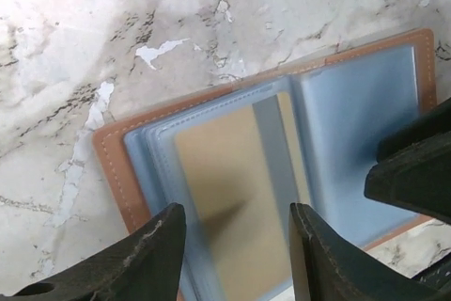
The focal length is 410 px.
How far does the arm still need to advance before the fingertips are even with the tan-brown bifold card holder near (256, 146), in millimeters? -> 32 mm.
